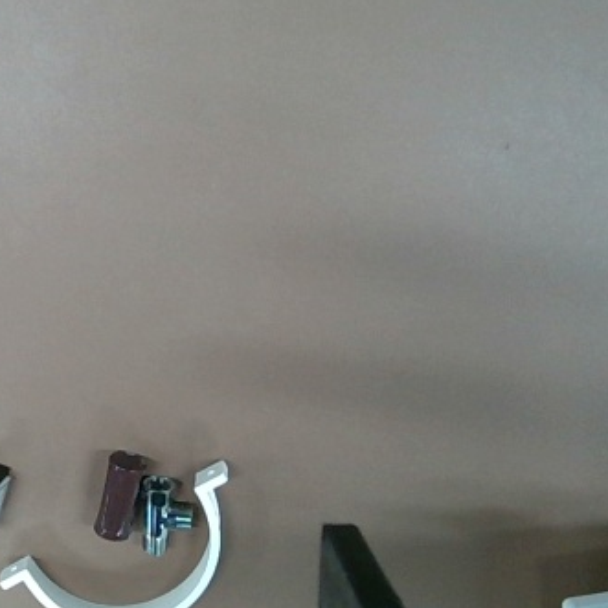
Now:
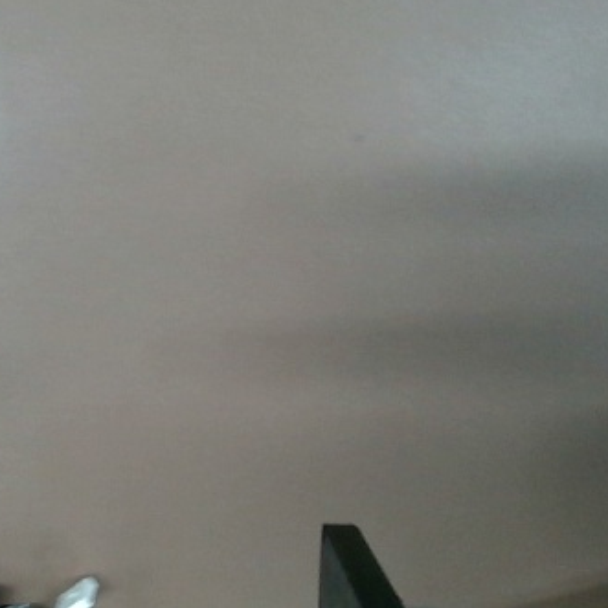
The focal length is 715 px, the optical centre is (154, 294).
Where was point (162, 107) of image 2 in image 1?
[360, 94]
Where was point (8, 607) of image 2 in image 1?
[152, 476]
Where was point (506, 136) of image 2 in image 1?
out of view
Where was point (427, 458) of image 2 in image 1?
[505, 402]
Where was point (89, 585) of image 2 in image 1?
[223, 466]
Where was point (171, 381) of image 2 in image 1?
[322, 311]
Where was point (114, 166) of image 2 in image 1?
[314, 134]
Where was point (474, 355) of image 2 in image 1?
[557, 326]
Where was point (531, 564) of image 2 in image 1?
[567, 498]
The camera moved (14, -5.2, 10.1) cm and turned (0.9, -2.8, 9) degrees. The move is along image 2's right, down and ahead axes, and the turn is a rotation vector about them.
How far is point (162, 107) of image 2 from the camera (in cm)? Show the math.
In image 1: (360, 94)
Lens distortion: small
Without the rotation = (360, 94) rotated by (-0.9, 2.8, -9) degrees = (364, 71)
Disparity in x = 364 - 162 = 202 px
Pixels from centre = 364 - 154 = 210 px
Depth = (focal length * move right - pixels from centre * move ahead) / disparity = (715 * 14 - 210 * 10.1) / 202 = (10010 - 2121) / 202 = 7889 / 202 = 39.1 cm
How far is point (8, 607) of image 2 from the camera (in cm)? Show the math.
In image 1: (152, 476)
Lens distortion: small
Without the rotation = (152, 476) rotated by (-0.9, 2.8, -9) degrees = (216, 484)
Disparity in x = 216 - 8 = 208 px
Pixels from centre = 216 - 154 = 62 px
Depth = (focal length * move right - pixels from centre * move ahead) / disparity = (715 * 14 - 62 * 10.1) / 208 = (10010 - 626.2) / 208 = 9383.8 / 208 = 45.1 cm
